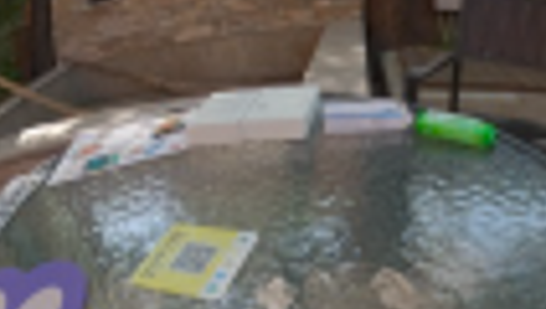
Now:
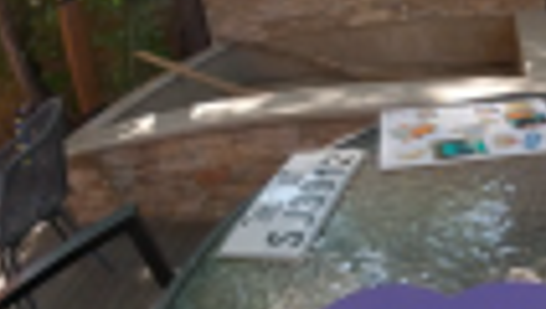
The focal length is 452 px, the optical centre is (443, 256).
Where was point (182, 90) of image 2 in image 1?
[24, 113]
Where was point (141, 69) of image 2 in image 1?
out of view
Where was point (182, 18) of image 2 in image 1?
[35, 39]
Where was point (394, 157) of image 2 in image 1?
[60, 175]
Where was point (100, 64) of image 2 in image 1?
out of view
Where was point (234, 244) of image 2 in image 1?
out of view
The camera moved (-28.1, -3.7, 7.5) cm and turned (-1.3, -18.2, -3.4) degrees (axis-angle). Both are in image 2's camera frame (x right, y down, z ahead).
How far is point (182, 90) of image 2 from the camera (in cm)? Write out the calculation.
Match in image 1: (24, 113)
Lens distortion: too large to triangulate
Estimated depth: about 246.8 cm
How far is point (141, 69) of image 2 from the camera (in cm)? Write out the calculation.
Match in image 1: out of view, so can't triangulate
Estimated depth: about 249.8 cm
